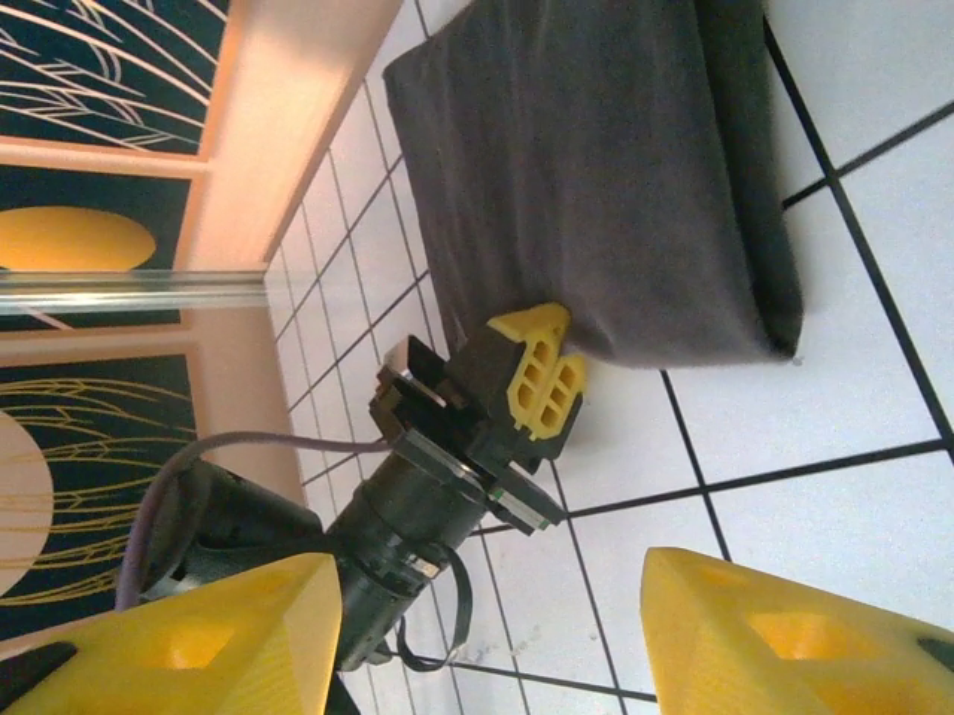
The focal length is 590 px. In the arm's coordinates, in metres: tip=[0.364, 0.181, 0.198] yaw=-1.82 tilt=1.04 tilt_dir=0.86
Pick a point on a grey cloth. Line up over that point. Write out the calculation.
Grey cloth: pixel (588, 140)
Going straight down, the gripper lands at: (948, 439)
Error right in the picture: about -0.122 m
Error up in the picture: about 0.122 m
Picture right, in the arm's axes = (cos(yaw), sin(yaw)) = (cos(-1.82), sin(-1.82)) = (-0.247, -0.969)
Picture up, in the arm's axes = (-sin(yaw), cos(yaw)) = (0.969, -0.247)
Move = error right * picture right + error up * picture up = -0.122 * (-0.247, -0.969) + 0.122 * (0.969, -0.247) = (0.148, 0.088) m
New position = tip + move = (0.364, 0.181) + (0.148, 0.088) = (0.512, 0.269) m
Distance to move = sqrt(0.148^2 + 0.088^2) = 0.172 m
Lined up to begin with (within 0.02 m)? 0.172 >= 0.02, so no
